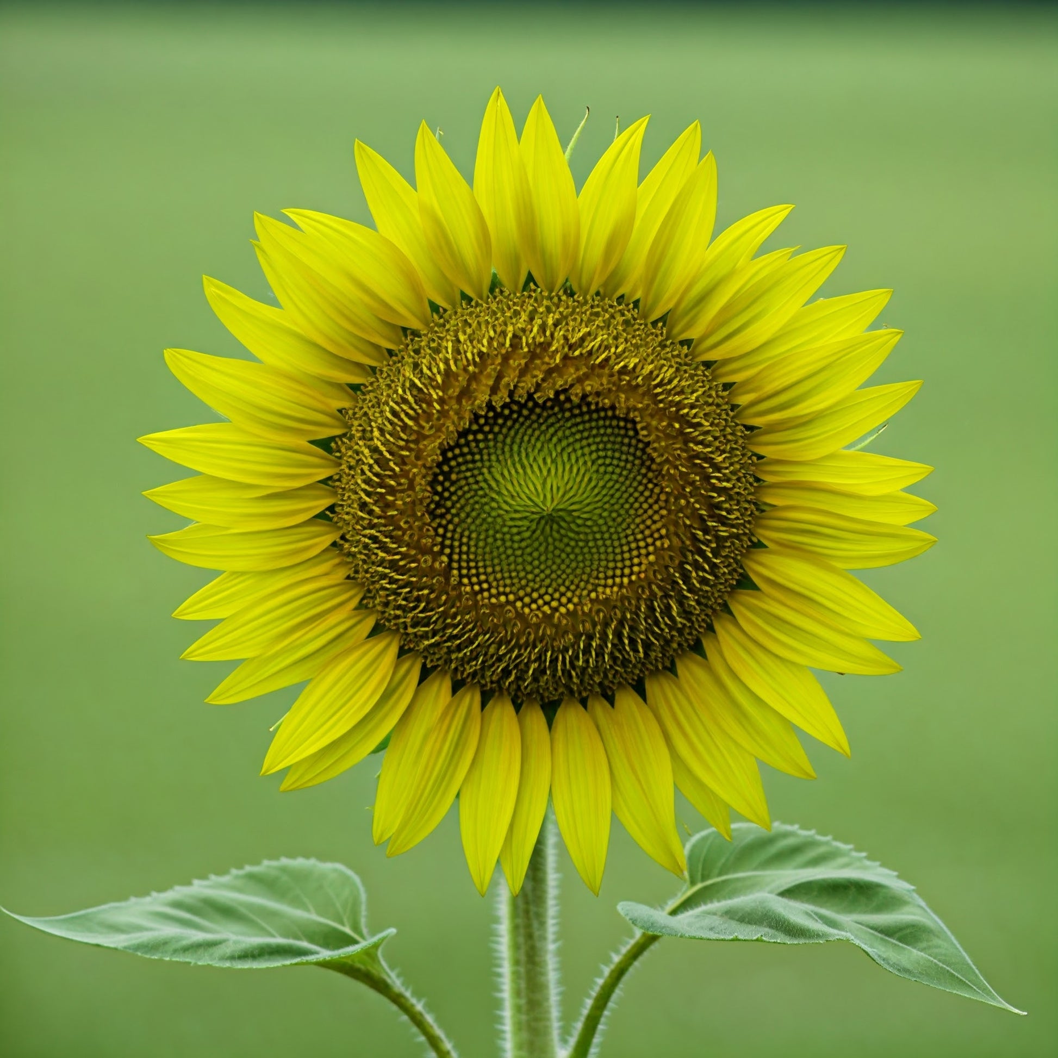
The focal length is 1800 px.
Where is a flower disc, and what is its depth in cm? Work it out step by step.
Location: (545, 496)
Edges: (352, 427), (739, 563)
Size in the image = √((739 - 352)² + (563 - 427)²) = 410 px
True size ≈ 12.3 cm
Depth = focal length × true size / size in the image = 1800 × 12.3 / 410 = 54.0 cm
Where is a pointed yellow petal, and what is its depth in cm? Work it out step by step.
Location: (504, 192)
Edges: (493, 92), (516, 289)
Size in the image = √((516 - 493)² + (289 - 92)²) = 198 px
True size ≈ 5.7 cm
Depth = focal length × true size / size in the image = 1800 × 5.7 / 198 = 51.8 cm
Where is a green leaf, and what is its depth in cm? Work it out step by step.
Location: (811, 906)
Edges: (618, 906), (1021, 1010)
Size in the image = √((1021 - 618)² + (1010 - 906)²) = 416 px
True size ≈ 12.4 cm
Depth = focal length × true size / size in the image = 1800 × 12.4 / 416 = 53.7 cm
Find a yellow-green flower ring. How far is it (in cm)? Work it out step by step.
Location: (542, 495)
Edges: (212, 305), (897, 666)
Size in the image = √((897 - 212)² + (666 - 305)²) = 774 px
True size ≈ 23.3 cm
Depth = focal length × true size / size in the image = 1800 × 23.3 / 774 = 54.2 cm
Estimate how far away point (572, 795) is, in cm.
54.3
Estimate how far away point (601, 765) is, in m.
0.543
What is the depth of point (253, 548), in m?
0.543
